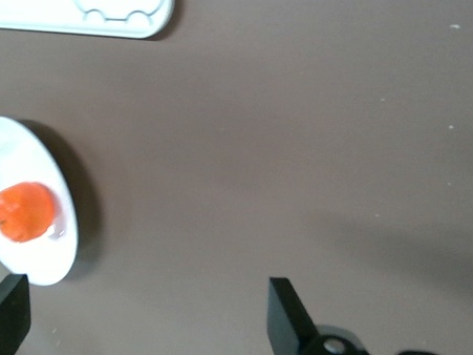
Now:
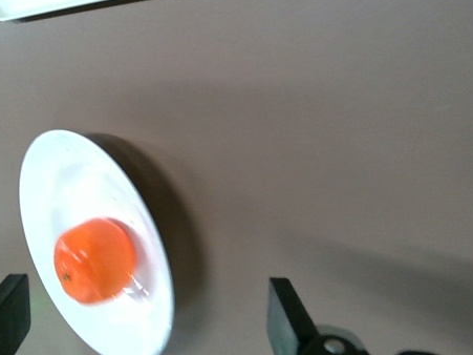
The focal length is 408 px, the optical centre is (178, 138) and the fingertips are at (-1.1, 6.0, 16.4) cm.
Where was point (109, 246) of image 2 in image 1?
[35, 201]
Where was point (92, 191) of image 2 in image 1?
[23, 161]
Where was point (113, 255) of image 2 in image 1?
[38, 208]
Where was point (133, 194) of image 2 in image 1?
[54, 166]
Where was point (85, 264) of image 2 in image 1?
[17, 214]
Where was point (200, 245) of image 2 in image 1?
[98, 201]
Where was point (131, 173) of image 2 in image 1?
[53, 152]
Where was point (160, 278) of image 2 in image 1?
[70, 224]
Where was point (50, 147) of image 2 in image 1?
out of view
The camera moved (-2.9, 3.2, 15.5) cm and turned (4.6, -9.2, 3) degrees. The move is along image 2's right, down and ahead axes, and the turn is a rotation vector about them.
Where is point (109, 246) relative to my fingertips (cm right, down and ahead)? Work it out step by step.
Same point in image 1: (35, 201)
Lens distortion: small
Corrected for the turn = (35, 201) rotated by (-4.6, 9.2, -3) degrees = (108, 237)
Disparity in y = 237 - 246 = -9 px, too small to triangulate
Estimated depth ~ 34.0 cm
Right of the camera = (x - centre x) * depth / focal length = (109 - 178) * 34.0 / 408 = -5.8 cm
Down from the camera = (y - centre y) * depth / focal length = (246 - 138) * 34.0 / 408 = 9.0 cm
From the fingertips = (right, down, depth) - fingertips = (-5.8, 9.0, 34.0) - (-1.1, 6.0, 16.4) = (-4.7, 3.0, 17.6) cm
Between the fingers? no
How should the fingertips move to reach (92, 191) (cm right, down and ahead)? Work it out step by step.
Same point in image 1: (23, 161)
Lens distortion: small
Corrected for the turn = (23, 161) rotated by (-4.6, 9.2, -3) degrees = (95, 198)
Disparity in y = 198 - 191 = 7 px, too small to triangulate
Estimated depth ~ 38.6 cm
Right of the camera = (x - centre x) * depth / focal length = (92 - 178) * 38.6 / 408 = -8.1 cm
Down from the camera = (y - centre y) * depth / focal length = (191 - 138) * 38.6 / 408 = 5.0 cm
From the fingertips = (right, down, depth) - fingertips = (-8.1, 5.0, 38.6) - (-1.1, 6.0, 16.4) = (-7.0, -1.0, 22.2) cm
Between the fingers? no
